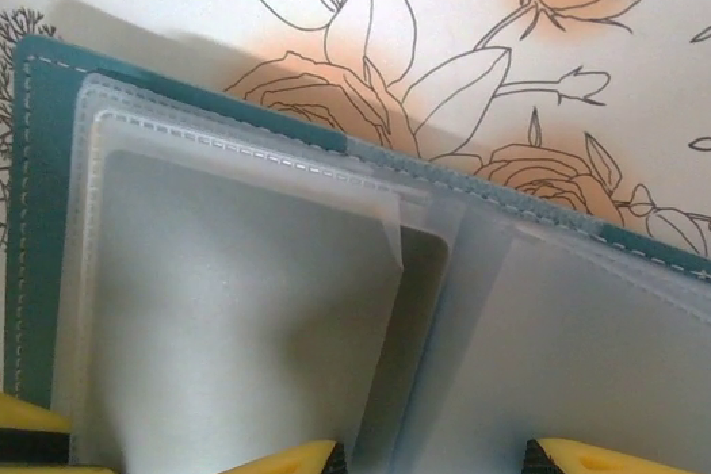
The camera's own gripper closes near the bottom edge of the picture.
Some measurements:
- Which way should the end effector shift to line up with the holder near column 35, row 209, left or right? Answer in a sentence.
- With the gripper as reference, the holder near column 35, row 209 sits to the left.
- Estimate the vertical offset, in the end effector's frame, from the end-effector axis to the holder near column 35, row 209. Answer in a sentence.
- The gripper's vertical error to the holder near column 35, row 209, expressed in its own frame, is 4.0 centimetres up.
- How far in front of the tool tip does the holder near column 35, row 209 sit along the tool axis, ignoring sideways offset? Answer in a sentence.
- The along-axis distance from the fingertips to the holder near column 35, row 209 works out to 2.0 centimetres.
